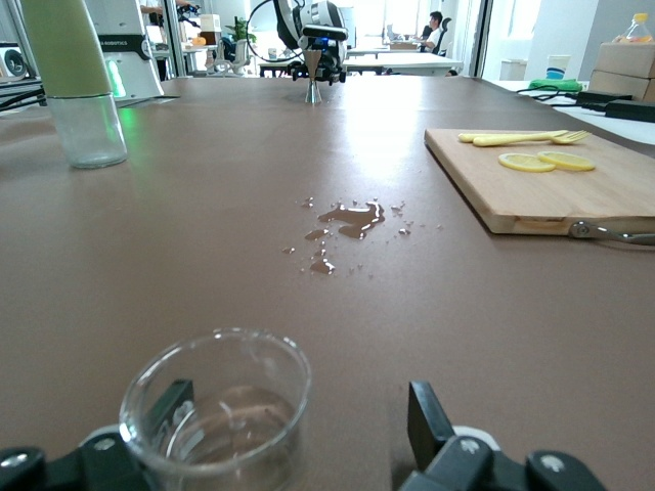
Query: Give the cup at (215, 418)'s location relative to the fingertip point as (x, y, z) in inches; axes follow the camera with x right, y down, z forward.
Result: (-1.5, 0.5, 0.1)
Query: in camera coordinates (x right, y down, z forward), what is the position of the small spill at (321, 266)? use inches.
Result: (-0.2, 0.5, 10.9)
